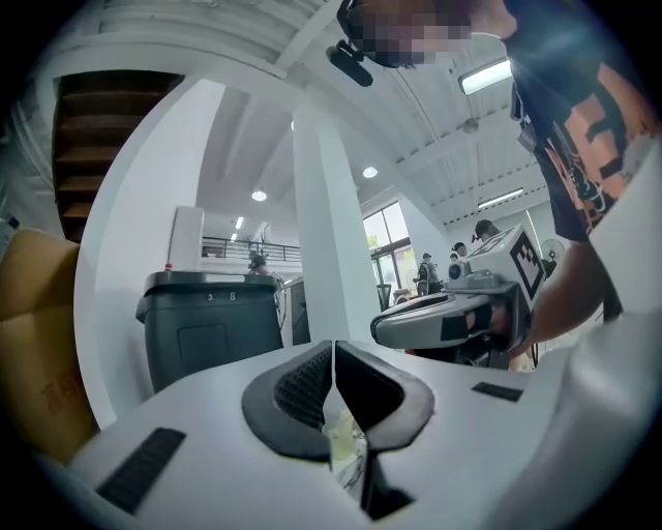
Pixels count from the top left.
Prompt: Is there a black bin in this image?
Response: Yes.

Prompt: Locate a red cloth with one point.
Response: I don't see a red cloth.

